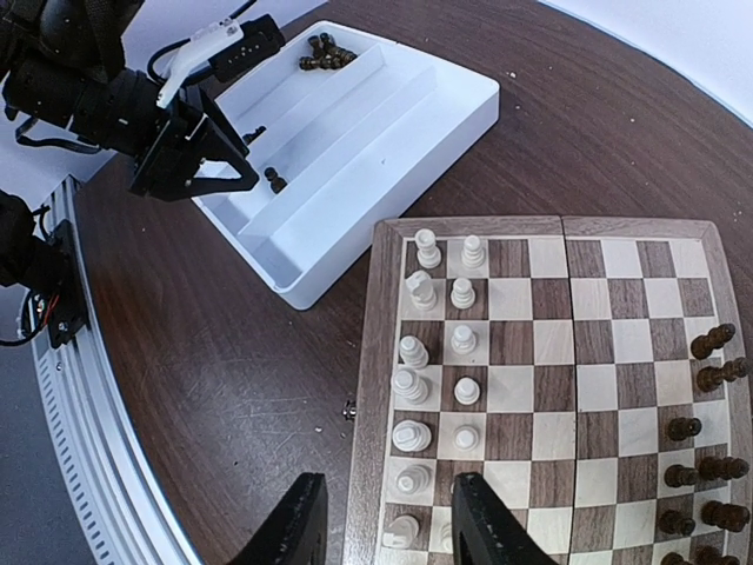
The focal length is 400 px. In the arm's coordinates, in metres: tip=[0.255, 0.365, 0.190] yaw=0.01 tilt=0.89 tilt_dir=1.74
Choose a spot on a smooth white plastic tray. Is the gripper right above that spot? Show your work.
Smooth white plastic tray: pixel (359, 135)
Where the gripper would land: (438, 475)
Gap right in the image ≈ -0.052 m
Gap up in the image ≈ 0.289 m
Image right, in the arm's axes = (cos(yaw), sin(yaw)) = (cos(0.01), sin(0.01)) = (1.000, 0.010)
Image up, in the arm's axes = (-sin(yaw), cos(yaw)) = (-0.010, 1.000)
Move = gap right × image right + gap up × image up = -0.052 × (1.000, 0.010) + 0.289 × (-0.010, 1.000) = (-0.055, 0.288) m
Target = tip + move = (0.255, 0.365) + (-0.055, 0.288) = (0.200, 0.653) m
Distance to move = √((-0.055)² + 0.288²) = 0.293 m
Lined up (within 0.02 m)? 0.293 ≥ 0.02, so no
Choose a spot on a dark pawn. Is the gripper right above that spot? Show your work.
Dark pawn: pixel (684, 429)
Where the gripper would land: (438, 475)
Gap right in the image ≈ 0.158 m
Gap up in the image ≈ 0.005 m
Image right, in the arm's axes = (cos(yaw), sin(yaw)) = (cos(0.01), sin(0.01)) = (1.000, 0.010)
Image up, in the arm's axes = (-sin(yaw), cos(yaw)) = (-0.010, 1.000)
Move = gap right × image right + gap up × image up = 0.158 × (1.000, 0.010) + 0.005 × (-0.010, 1.000) = (0.158, 0.007) m
Target = tip + move = (0.255, 0.365) + (0.158, 0.007) = (0.413, 0.372) m
Distance to move = √(0.158² + 0.007²) = 0.158 m
Lined up (within 0.02 m)? 0.158 ≥ 0.02, so no
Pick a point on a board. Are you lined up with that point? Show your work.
Board: pixel (592, 306)
Where the gripper would land: (438, 475)
Gap right in the image ≈ 0.113 m
Gap up in the image ≈ 0.099 m
Image right, in the arm's axes = (cos(yaw), sin(yaw)) = (cos(0.01), sin(0.01)) = (1.000, 0.010)
Image up, in the arm's axes = (-sin(yaw), cos(yaw)) = (-0.010, 1.000)
Move = gap right × image right + gap up × image up = 0.113 × (1.000, 0.010) + 0.099 × (-0.010, 1.000) = (0.112, 0.100) m
Target = tip + move = (0.255, 0.365) + (0.112, 0.100) = (0.367, 0.465) m
Distance to move = √(0.112² + 0.100²) = 0.150 m
Lined up (within 0.02 m)? 0.150 ≥ 0.02, so no
